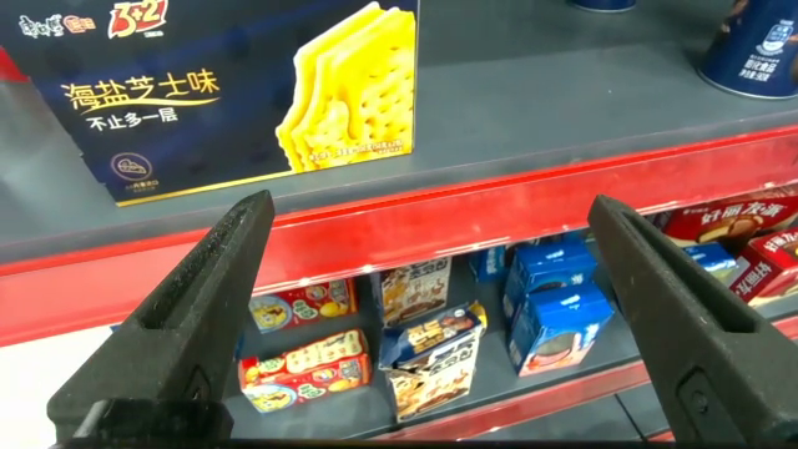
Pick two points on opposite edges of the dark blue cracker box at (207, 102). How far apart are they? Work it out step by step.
Physical size ≈ 15.3 cm
Edge pixels: (46, 102), (414, 102)
Size in pixels = 414 − 46 = 368 px
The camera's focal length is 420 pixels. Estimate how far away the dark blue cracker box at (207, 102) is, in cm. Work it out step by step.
Depth = focal length × physical size ÷ size in pixels = 420 × 15.3 ÷ 368 = 17.5 cm
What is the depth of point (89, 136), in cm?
17.3
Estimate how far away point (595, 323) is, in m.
0.50
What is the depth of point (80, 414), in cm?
6.4
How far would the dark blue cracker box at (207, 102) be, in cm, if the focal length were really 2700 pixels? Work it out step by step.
Depth = focal length × physical size ÷ size in pixels = 2700 × 15.3 ÷ 368 = 112.3 cm
